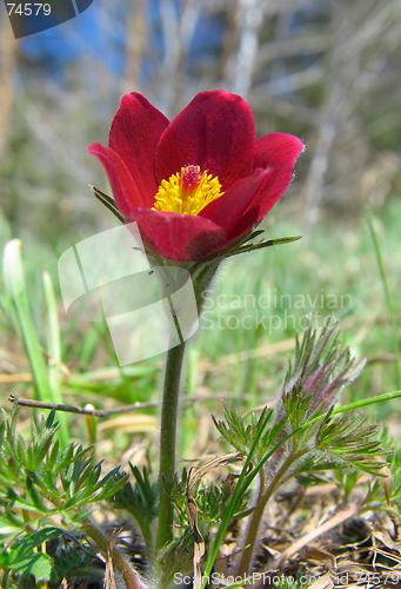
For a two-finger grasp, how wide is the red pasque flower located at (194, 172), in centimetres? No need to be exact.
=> Around 6 cm across.
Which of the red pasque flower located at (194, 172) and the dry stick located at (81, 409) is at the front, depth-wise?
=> Looks like the red pasque flower.
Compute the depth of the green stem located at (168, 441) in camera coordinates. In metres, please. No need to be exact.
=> Looks like 0.16 m.
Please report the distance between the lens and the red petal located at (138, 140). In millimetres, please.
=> Its depth is about 170 mm.
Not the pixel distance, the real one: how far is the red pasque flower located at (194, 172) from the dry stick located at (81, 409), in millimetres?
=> Roughly 81 mm.
